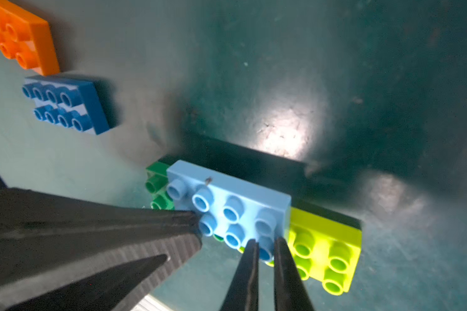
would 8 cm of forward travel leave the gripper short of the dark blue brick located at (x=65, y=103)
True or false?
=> false
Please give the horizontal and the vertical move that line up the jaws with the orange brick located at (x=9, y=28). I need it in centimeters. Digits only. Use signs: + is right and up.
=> -15.6, 8.4
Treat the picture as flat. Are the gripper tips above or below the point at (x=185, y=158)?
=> below
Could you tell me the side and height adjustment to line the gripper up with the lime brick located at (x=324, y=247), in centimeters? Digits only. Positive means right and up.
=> 3.0, 0.2
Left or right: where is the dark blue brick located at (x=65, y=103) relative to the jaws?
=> left
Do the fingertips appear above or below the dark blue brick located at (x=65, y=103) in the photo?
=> below
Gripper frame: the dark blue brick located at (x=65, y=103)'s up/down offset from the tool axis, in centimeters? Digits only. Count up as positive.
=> 4.5
